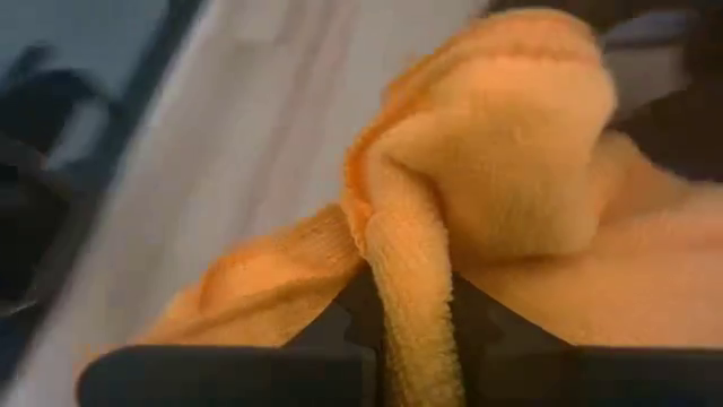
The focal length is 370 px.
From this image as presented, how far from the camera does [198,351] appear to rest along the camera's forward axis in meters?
0.035

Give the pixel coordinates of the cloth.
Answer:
[497, 170]

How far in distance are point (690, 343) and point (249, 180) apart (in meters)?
0.121

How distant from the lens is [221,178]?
4.28 inches

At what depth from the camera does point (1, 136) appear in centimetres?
11.3

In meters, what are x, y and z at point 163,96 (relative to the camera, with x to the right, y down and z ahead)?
(-0.067, -0.036, 0.121)

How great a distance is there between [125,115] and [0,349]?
0.236ft

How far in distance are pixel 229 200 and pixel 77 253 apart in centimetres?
4.4

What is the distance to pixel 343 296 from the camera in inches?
3.01

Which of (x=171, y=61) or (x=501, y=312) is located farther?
(x=171, y=61)

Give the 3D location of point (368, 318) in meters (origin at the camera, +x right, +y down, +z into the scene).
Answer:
(0.001, 0.020, 0.067)

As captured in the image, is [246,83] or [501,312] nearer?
[501,312]

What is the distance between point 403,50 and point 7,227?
0.429ft

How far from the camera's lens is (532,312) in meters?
0.092

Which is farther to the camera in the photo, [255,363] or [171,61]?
[171,61]

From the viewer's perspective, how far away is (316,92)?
0.120 m

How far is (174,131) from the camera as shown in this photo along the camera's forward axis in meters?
0.115

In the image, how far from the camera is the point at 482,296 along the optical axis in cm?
7.7
